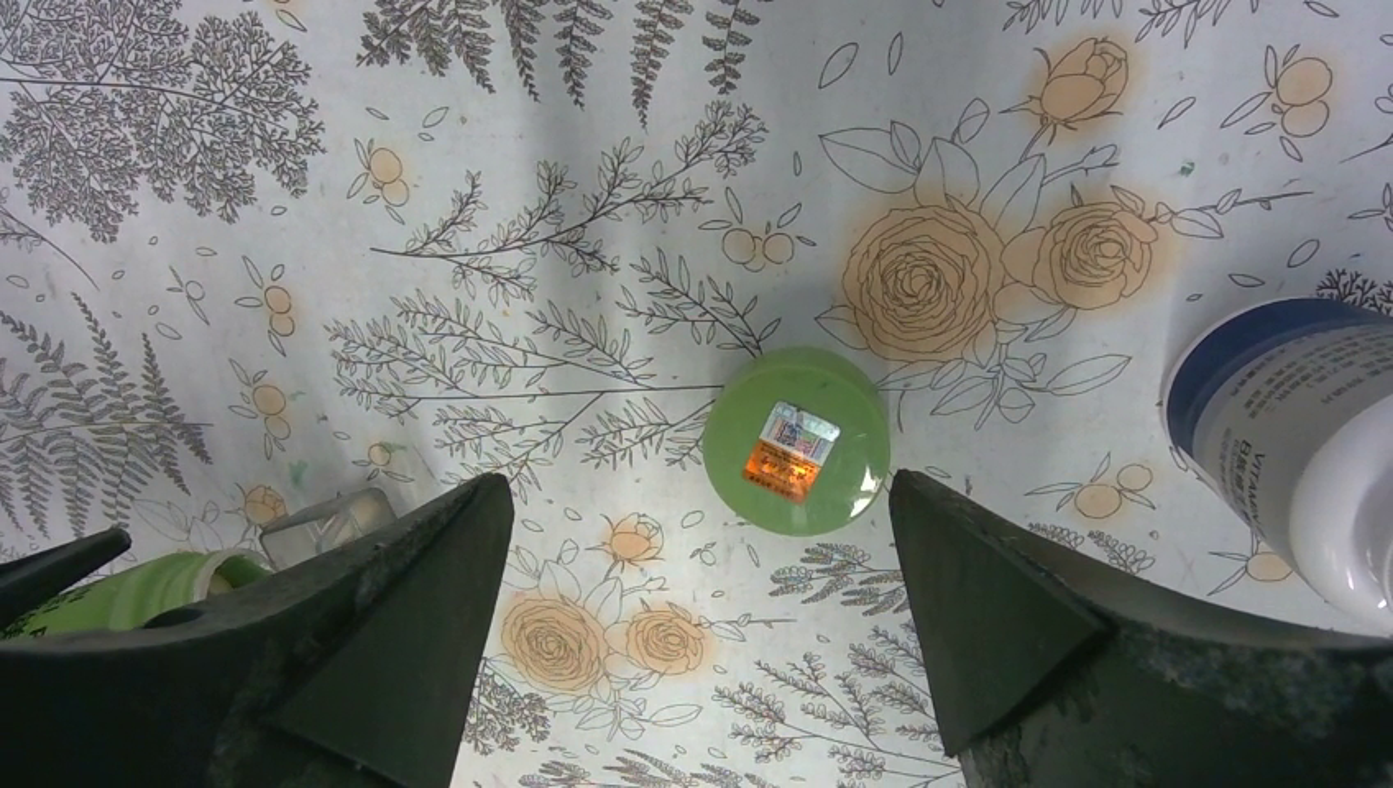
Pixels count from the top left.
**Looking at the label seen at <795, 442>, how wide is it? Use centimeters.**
about 1.8 cm

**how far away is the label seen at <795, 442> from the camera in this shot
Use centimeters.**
about 18.5 cm

